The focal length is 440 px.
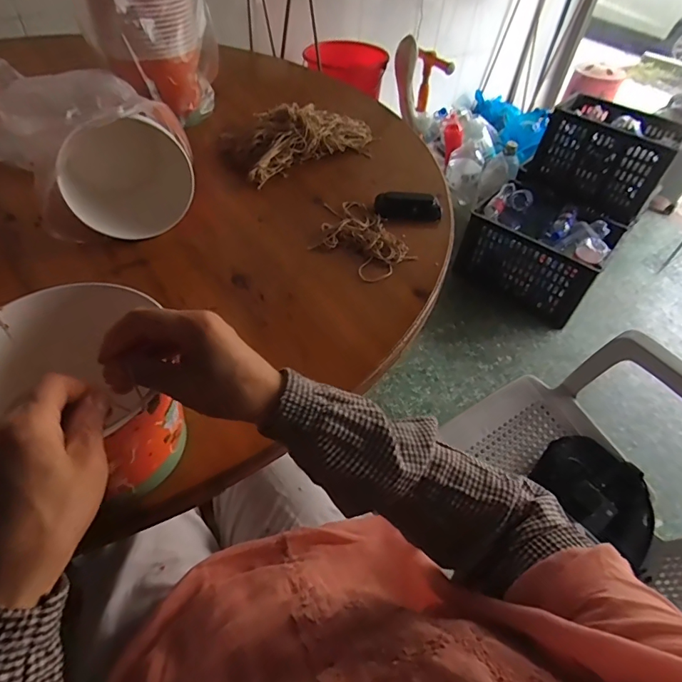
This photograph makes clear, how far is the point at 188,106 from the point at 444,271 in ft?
1.944

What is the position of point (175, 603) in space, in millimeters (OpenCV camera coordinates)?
(-171, 271, 456)

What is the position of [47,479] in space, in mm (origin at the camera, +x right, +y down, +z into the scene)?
(-152, 72, 228)

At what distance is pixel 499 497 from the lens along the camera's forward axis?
13.15 inches

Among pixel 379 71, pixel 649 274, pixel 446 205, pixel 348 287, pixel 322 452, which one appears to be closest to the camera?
pixel 322 452

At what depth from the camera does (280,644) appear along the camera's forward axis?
0.332 m

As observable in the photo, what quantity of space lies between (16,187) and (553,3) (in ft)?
8.127

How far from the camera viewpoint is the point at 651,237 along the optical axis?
2039mm

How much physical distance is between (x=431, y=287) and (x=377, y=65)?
1269 mm

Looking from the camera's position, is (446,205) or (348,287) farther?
(446,205)

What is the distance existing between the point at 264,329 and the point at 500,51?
2415mm

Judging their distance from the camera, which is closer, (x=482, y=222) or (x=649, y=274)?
(x=482, y=222)

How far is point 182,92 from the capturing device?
821 millimetres

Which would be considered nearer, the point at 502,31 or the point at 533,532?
the point at 533,532

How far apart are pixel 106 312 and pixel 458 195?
6.313 feet

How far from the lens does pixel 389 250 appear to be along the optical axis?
25.44 inches

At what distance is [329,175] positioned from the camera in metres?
0.799

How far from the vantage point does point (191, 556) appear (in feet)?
1.753

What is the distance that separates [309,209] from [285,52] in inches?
41.49

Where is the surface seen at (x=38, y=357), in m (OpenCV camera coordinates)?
(-0.231, 0.013, 0.337)

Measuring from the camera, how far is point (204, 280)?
592 millimetres

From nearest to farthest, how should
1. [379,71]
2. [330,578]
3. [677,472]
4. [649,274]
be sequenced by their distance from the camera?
[330,578] → [677,472] → [379,71] → [649,274]

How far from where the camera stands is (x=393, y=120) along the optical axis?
930 mm
